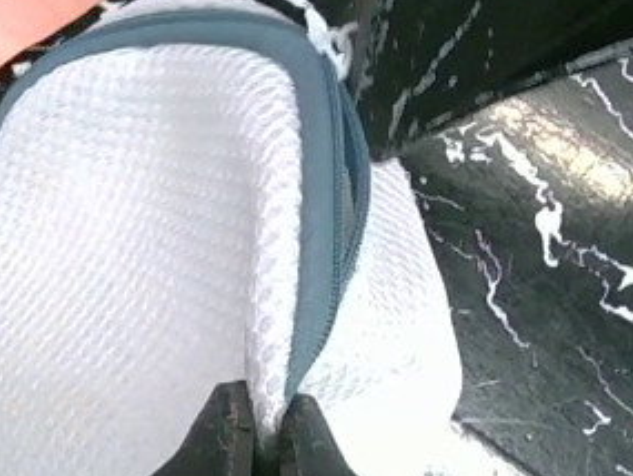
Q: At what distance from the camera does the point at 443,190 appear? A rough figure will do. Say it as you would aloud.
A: three hundred four millimetres
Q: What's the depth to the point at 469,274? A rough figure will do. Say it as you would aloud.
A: two hundred ninety-nine millimetres
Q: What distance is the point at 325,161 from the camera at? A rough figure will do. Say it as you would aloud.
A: one hundred forty-seven millimetres
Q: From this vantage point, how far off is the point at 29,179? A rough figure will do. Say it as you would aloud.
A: one hundred seventy-eight millimetres
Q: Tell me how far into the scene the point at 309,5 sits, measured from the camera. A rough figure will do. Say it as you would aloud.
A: three hundred eleven millimetres
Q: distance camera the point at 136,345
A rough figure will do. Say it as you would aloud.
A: one hundred fifty-seven millimetres
